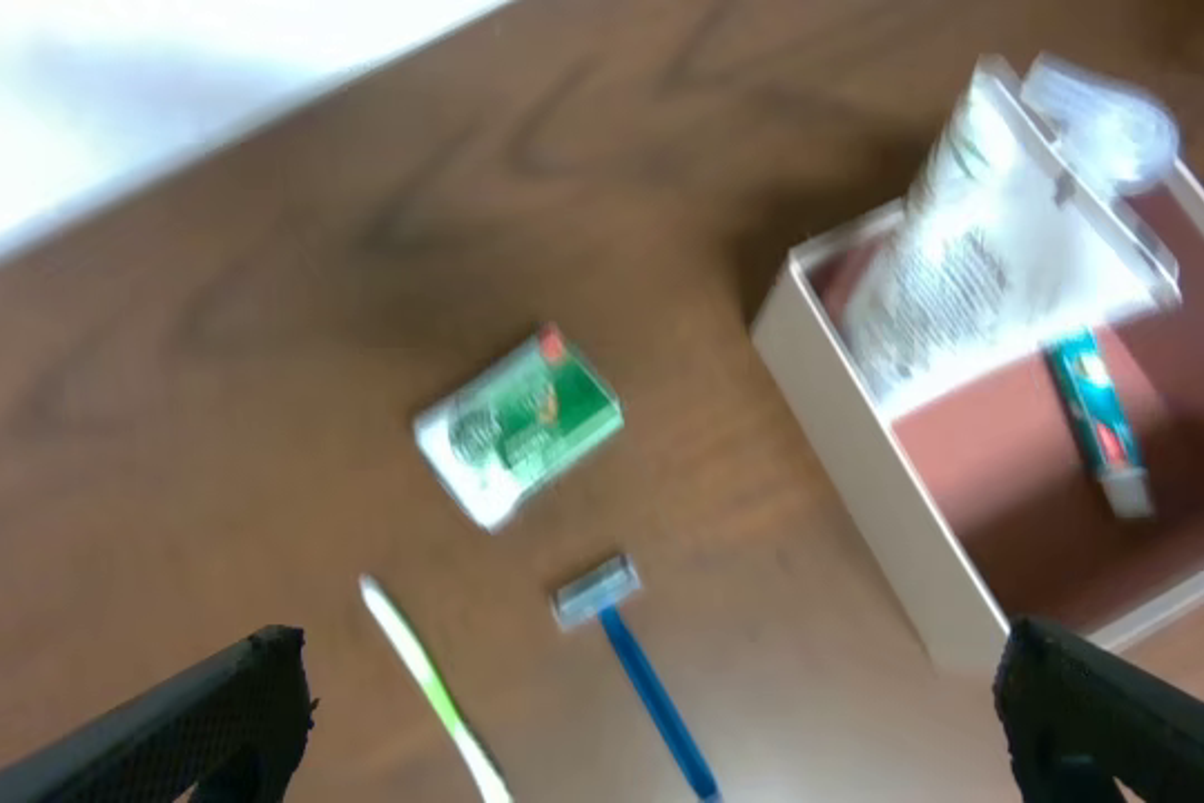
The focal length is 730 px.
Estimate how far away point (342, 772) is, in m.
0.329
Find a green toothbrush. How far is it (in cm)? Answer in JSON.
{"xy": [397, 632], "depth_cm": 34.3}
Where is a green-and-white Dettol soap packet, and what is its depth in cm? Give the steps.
Pixel: (527, 420)
Edges: (443, 483), (589, 366)
Size in pixels = √((589 - 443)² + (483 - 366)²) = 187 px
Actual size ≈ 9.0 cm
Distance from the camera = focal length × actual size / size in pixels = 730 × 9.0 / 187 = 35.1 cm
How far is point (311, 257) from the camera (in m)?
0.398
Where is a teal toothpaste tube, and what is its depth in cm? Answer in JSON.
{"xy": [1075, 360], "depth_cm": 38.1}
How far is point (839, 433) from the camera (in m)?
0.334
